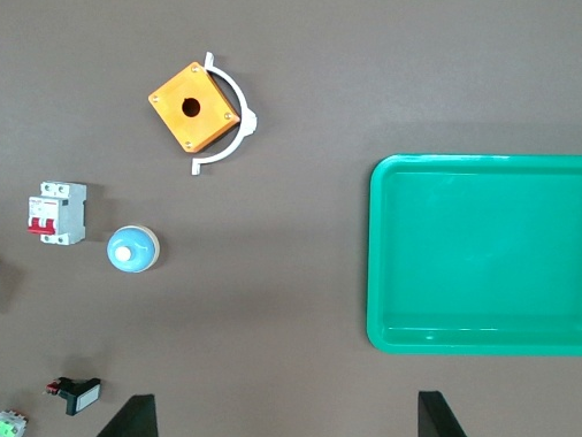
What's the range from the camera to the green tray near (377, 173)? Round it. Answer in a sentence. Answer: The green tray near (377, 173) lies at roughly 22 in from the camera.
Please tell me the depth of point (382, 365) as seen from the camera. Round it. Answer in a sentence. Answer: Point (382, 365) sits 24 in from the camera.
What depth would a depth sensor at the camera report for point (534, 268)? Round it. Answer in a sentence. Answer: From the lens, point (534, 268) is about 23 in away.
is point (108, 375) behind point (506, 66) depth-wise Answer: Yep.
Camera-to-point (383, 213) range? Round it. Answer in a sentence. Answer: Point (383, 213) is at a depth of 22 in.
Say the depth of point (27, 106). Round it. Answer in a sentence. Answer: Along the camera's viewing axis, point (27, 106) is 24 in out.
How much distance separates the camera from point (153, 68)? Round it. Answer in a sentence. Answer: Relative to the camera, point (153, 68) sits at a depth of 23 in.
